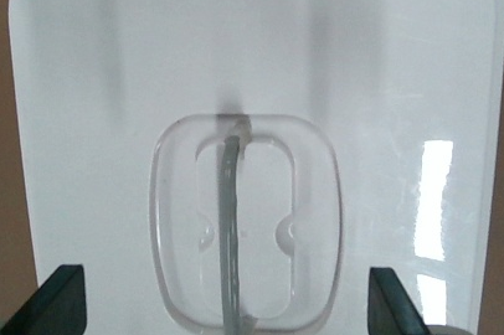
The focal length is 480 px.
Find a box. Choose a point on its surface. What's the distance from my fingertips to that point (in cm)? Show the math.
Where the fingertips would meet: at (226, 292), depth ≈ 16.4 cm
Box: at (378, 42), depth ≈ 21.4 cm
Ahead = object depth - fingertip depth = 21.4 - 16.4 = 5.0 cm
Right of the fingertips ≈ 6.4 cm
Down from the fingertips ≈ -9.3 cm
Straight-line distance = √(ahead² + right² + down²) = √(5.0² + 6.4² + (-9.3)²) = 12.3 cm
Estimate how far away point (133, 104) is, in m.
0.234
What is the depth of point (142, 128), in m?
0.237
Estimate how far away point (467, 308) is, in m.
0.239
